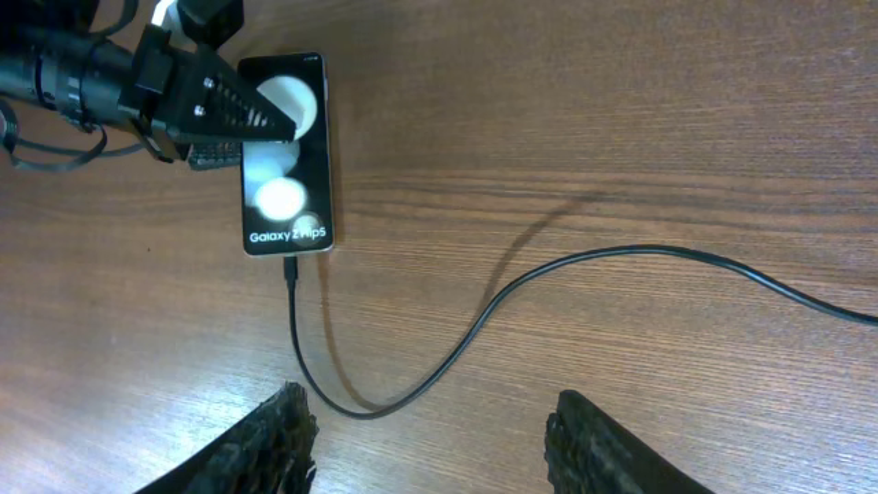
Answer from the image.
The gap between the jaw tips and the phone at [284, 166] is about 312mm.
